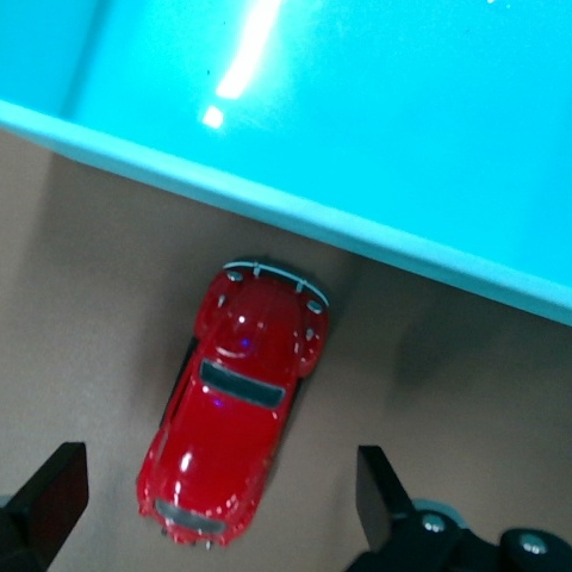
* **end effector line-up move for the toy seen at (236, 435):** right by 0.2 inches; up by 0.4 inches
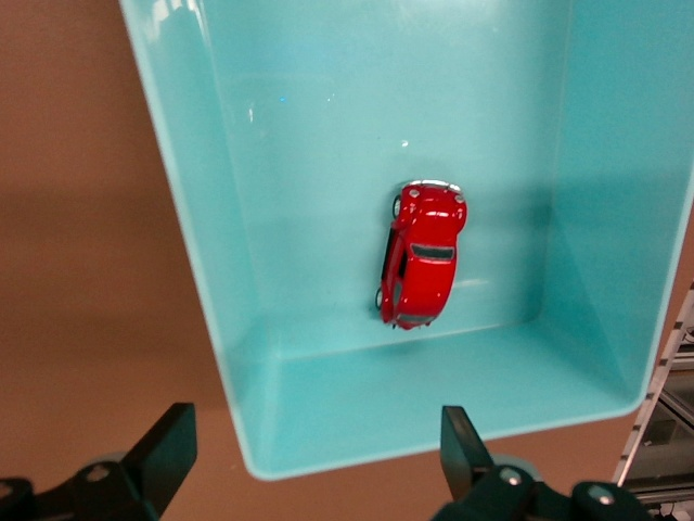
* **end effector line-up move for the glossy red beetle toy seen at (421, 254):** right by 2.3 inches; up by 2.1 inches
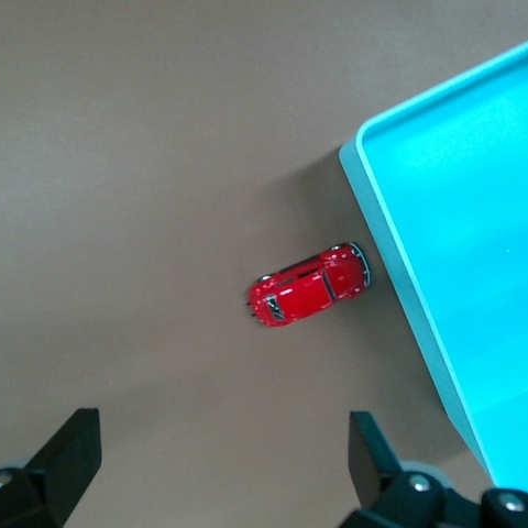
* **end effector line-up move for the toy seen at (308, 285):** right by 2.2 inches; up by 0.8 inches
